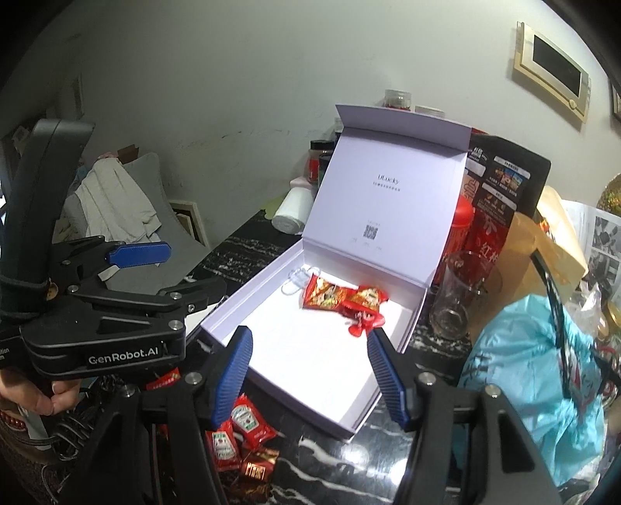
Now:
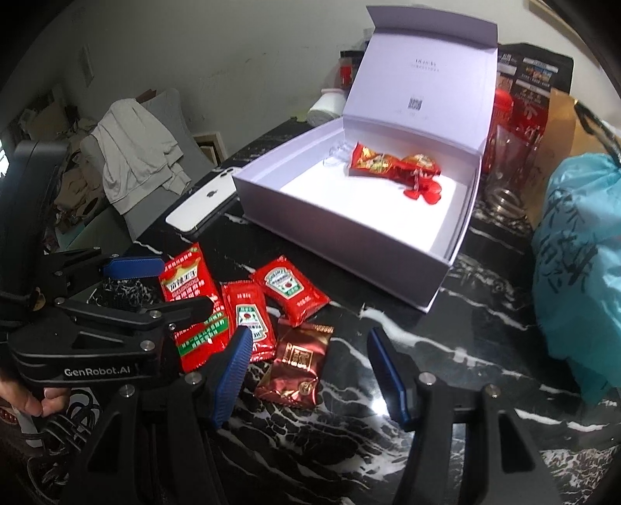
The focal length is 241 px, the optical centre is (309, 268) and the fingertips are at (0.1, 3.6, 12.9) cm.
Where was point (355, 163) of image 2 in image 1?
[308, 298]
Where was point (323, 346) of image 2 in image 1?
[272, 464]
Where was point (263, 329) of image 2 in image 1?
[232, 450]
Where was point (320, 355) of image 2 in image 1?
[270, 470]
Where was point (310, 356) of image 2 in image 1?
[263, 471]
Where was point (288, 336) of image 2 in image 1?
[248, 458]
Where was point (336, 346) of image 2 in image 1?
[281, 464]
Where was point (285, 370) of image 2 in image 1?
[247, 479]
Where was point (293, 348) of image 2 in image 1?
[252, 466]
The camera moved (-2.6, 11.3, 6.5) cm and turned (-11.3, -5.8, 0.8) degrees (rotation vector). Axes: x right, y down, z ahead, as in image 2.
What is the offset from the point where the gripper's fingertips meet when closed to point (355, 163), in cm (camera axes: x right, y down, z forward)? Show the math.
Match in image 1: (308, 298)
Lens distortion: too large to triangulate
Estimated depth ~ 29.3 cm
Right of the camera ~ 6.1 cm
Down from the camera ~ -13.8 cm
From the fingertips = (right, down, depth) - fingertips = (6.1, -13.8, 29.3) - (0.1, 3.6, 12.9) = (6.0, -17.4, 16.4) cm
Between the fingers? no
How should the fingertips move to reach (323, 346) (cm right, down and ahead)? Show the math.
Match in image 1: (272, 464)
Lens distortion: too large to triangulate
Estimated depth ~ 16.4 cm
Right of the camera ~ 1.0 cm
Down from the camera ~ 5.5 cm
From the fingertips = (right, down, depth) - fingertips = (1.0, 5.5, 16.4) - (0.1, 3.6, 12.9) = (0.9, 1.9, 3.5) cm
Between the fingers? no
